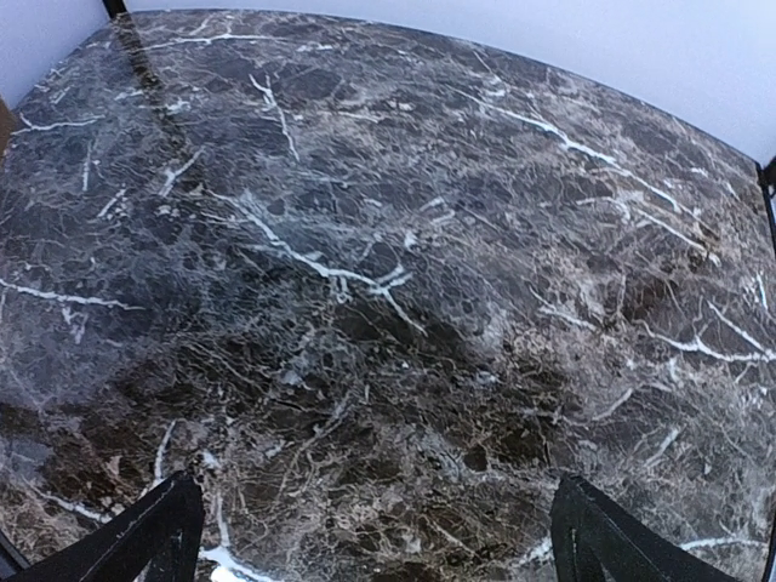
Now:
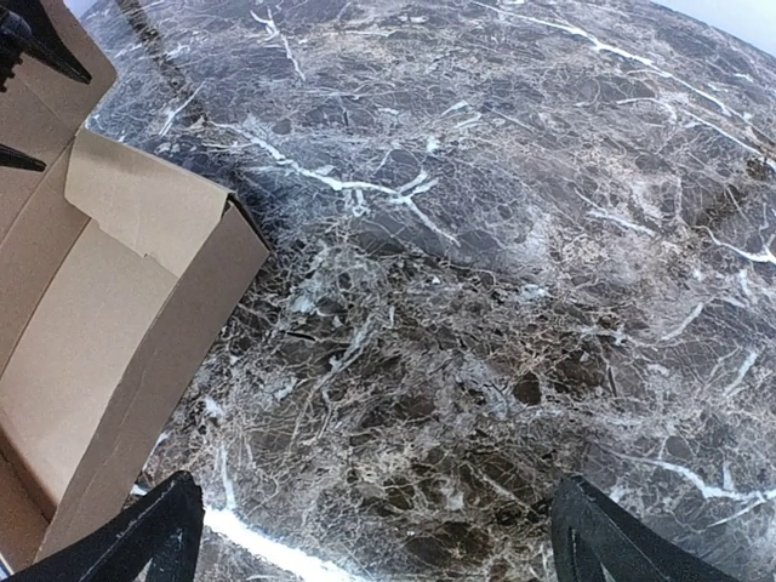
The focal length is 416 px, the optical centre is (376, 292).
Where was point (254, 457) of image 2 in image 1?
[246, 504]
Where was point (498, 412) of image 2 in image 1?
[451, 476]
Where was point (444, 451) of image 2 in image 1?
[406, 506]
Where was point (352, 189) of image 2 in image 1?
[337, 277]
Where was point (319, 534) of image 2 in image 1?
[301, 569]
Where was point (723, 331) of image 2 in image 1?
[648, 412]
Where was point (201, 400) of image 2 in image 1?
[200, 453]
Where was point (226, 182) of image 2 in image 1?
[223, 255]
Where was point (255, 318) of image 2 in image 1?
[249, 386]
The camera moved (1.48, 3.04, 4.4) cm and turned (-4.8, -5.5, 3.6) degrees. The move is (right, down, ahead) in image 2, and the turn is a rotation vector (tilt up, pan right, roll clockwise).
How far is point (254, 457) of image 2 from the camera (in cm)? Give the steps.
Match in image 1: (246, 504)
Lens distortion: too large to triangulate
Depth by eye ≈ 20.8 cm
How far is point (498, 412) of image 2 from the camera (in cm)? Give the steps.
Match in image 1: (451, 476)
Lens distortion: too large to triangulate
Depth by eye ≈ 20.1 cm
